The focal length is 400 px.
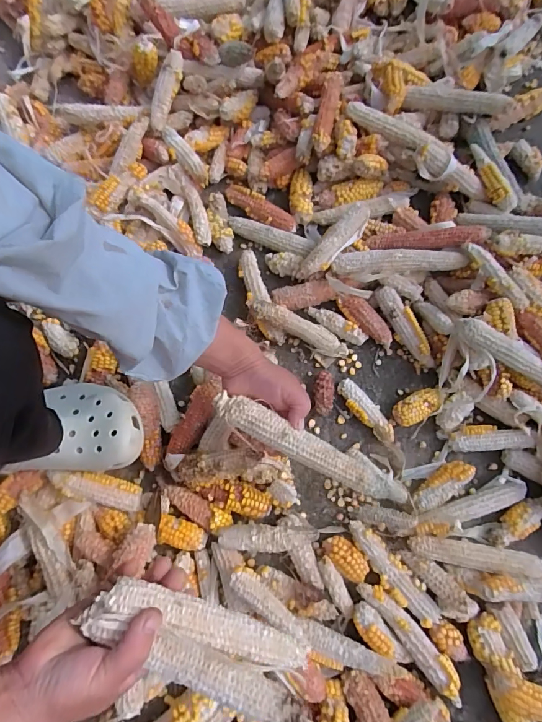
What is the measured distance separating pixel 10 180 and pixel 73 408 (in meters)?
0.300

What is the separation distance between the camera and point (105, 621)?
12.23 inches

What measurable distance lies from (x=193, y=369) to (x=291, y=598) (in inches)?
12.72

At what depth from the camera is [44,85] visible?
0.684 m

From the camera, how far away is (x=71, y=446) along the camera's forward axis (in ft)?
1.534

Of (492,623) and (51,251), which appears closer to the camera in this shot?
(51,251)

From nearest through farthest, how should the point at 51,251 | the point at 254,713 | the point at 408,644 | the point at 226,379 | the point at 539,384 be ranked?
1. the point at 51,251
2. the point at 254,713
3. the point at 226,379
4. the point at 408,644
5. the point at 539,384

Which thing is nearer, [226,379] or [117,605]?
[117,605]

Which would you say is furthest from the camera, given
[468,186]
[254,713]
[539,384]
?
[468,186]

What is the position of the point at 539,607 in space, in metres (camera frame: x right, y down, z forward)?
(0.351, 0.322, 0.527)

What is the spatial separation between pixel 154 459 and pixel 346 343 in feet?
1.049

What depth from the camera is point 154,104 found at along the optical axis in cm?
61.3

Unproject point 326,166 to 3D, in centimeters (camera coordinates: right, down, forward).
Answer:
(8.6, -30.2, 62.9)

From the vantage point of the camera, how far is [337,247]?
59.4 cm

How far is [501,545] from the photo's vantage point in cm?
53.6

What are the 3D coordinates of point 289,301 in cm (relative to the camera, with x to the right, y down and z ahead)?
(2.8, -8.8, 60.1)

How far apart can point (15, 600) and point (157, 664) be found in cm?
26.8

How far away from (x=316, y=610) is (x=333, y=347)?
34.2cm

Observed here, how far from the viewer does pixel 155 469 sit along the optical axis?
1.777 feet

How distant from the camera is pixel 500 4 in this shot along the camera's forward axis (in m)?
0.755

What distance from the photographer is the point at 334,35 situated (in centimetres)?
69.0

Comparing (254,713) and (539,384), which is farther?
(539,384)

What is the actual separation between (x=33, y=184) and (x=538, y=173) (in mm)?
798
